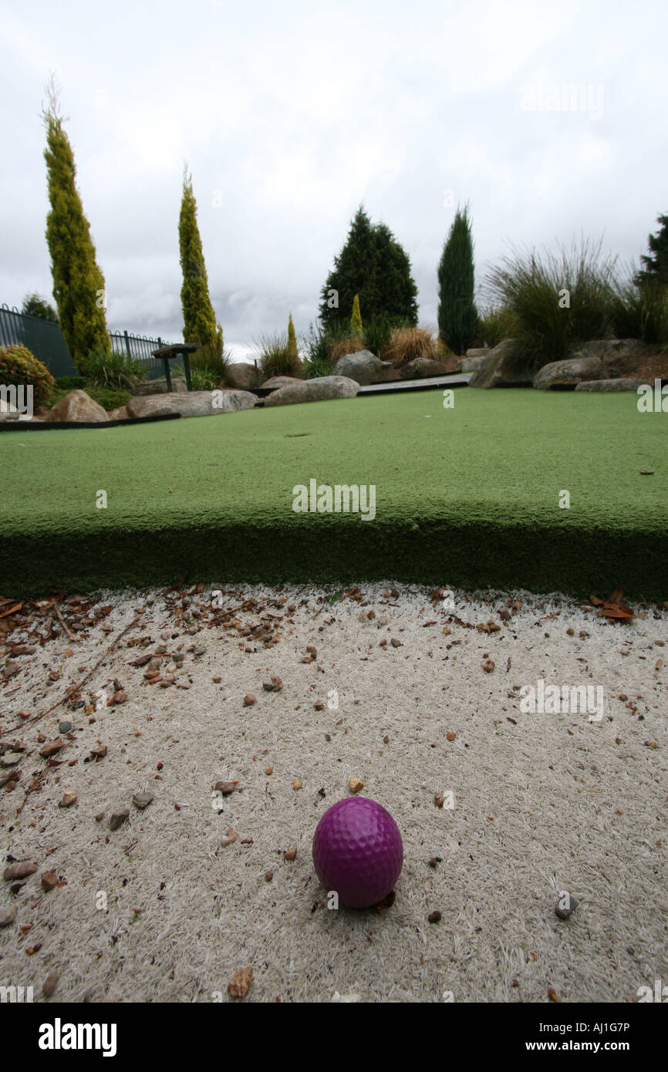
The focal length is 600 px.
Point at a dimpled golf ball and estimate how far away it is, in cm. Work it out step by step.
Location: (357, 851)
Opposite edges: (352, 797), (363, 907)
Apparent size = √((363 - 352)² + (907 - 797)²) = 111 px
True size ≈ 4.3 cm
Distance from the camera = focal length × true size / apparent size = 600 × 4.3 / 111 = 23.2 cm
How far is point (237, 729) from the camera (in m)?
0.265
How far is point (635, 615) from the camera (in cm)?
29.0
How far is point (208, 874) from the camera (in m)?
0.237
